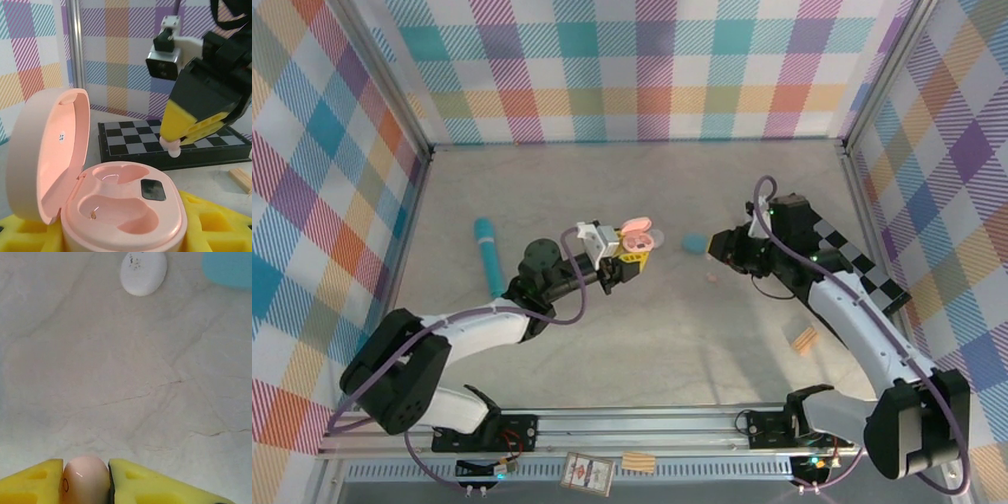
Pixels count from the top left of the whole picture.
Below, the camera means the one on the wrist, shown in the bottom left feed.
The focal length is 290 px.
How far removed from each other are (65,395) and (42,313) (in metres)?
0.13

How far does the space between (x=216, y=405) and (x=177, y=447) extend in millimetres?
54

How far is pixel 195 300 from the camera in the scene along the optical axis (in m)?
0.27

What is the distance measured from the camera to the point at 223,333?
0.832 ft

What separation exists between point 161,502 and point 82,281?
0.33 m

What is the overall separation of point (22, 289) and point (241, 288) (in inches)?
13.40

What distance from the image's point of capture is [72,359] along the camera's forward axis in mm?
371

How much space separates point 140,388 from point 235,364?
95mm

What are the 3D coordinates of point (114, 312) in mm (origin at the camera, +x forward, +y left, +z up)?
(328, 14, 74)

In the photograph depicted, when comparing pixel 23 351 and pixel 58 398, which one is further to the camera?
pixel 23 351

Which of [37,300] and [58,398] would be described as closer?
[58,398]

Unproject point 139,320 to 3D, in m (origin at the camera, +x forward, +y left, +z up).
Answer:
(0.306, -0.013, 0.060)

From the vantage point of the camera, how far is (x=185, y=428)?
27.6 cm

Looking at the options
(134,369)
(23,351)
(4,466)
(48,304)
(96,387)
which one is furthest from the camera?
(4,466)

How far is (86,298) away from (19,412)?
0.21 meters

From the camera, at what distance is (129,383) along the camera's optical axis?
314mm

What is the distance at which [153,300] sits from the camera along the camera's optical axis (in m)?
0.29

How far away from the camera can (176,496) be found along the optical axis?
0.238 ft

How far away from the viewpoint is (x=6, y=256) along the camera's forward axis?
1.581 ft

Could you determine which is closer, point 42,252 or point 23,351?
point 42,252

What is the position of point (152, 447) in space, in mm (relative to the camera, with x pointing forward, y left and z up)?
(297, -24, -68)

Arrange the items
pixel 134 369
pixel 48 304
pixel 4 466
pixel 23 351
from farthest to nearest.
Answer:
pixel 4 466 → pixel 23 351 → pixel 48 304 → pixel 134 369

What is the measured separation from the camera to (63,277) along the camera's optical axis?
382mm
